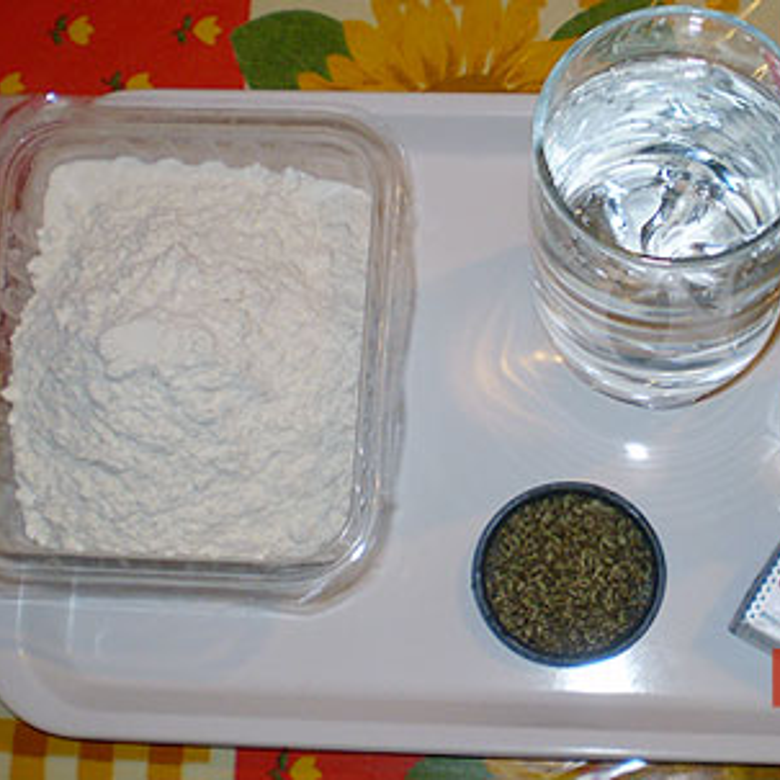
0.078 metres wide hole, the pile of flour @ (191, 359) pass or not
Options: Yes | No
No
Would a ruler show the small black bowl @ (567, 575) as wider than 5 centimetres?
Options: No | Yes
Yes
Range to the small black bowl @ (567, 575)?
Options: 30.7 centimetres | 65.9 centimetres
65.9 centimetres
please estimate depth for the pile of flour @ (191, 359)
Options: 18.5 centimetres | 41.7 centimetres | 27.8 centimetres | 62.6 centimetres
62.6 centimetres
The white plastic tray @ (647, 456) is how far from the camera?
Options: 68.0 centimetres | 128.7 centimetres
68.0 centimetres
